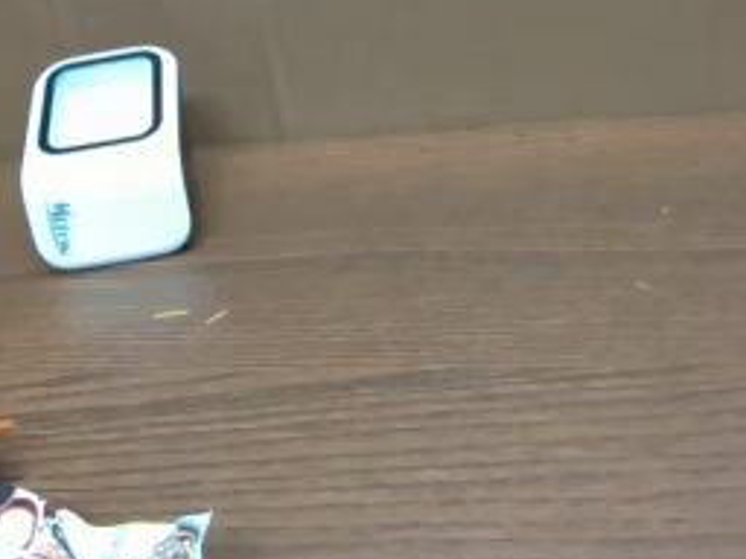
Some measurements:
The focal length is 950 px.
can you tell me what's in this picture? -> a white rounded plastic object with a dark-rimmed window sits on a brown wood-grain surface, with a few tiny pale bits lying around and part of a colourful patterned item at the bottom left.
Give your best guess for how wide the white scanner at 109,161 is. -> Around 9 centimetres across.
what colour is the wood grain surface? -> dark brown
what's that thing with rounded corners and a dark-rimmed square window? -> it's a white plastic casing or device with blue lettering on it, though i can't tell exactly what it's for.
